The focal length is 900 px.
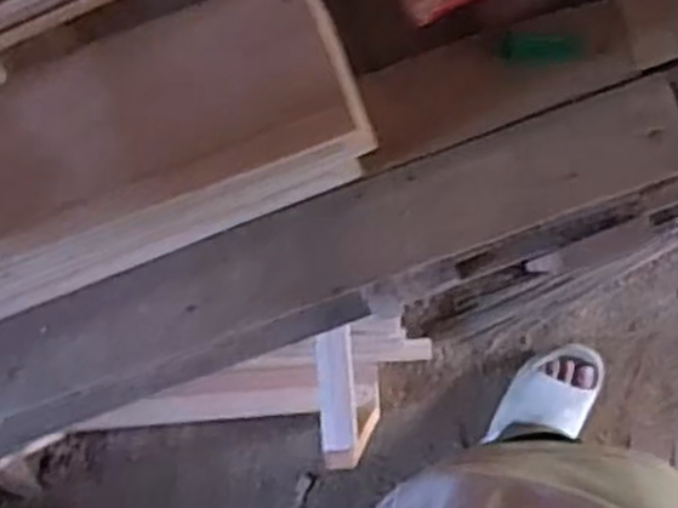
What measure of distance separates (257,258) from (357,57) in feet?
0.661

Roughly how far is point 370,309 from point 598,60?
0.989 ft

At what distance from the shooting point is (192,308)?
83.1cm

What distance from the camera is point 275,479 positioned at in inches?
55.94

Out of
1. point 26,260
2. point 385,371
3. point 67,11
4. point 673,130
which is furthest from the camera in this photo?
point 385,371

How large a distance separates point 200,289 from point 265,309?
59mm

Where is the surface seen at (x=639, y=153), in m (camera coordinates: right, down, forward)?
(0.259, -0.087, 0.754)

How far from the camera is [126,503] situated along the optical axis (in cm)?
145.2

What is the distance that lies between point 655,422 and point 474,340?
30.7cm

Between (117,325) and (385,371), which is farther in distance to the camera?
(385,371)

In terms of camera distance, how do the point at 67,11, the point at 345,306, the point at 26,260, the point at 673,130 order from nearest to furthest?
the point at 67,11 < the point at 26,260 < the point at 673,130 < the point at 345,306

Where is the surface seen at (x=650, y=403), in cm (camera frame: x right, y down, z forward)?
(48.2, 23.1, 134.8)

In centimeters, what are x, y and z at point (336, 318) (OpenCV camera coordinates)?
(0.0, 5.9, 83.6)

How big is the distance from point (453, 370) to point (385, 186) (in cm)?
66.2

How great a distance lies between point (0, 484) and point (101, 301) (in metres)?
0.743

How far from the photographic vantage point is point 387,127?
78.7 cm

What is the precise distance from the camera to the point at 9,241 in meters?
0.616

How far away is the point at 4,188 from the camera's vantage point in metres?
0.596

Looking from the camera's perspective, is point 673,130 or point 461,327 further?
point 461,327

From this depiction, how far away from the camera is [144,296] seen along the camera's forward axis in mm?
830

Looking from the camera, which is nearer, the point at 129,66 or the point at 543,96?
the point at 129,66

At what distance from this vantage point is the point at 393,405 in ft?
4.567

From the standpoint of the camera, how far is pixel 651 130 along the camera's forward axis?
75.0 centimetres
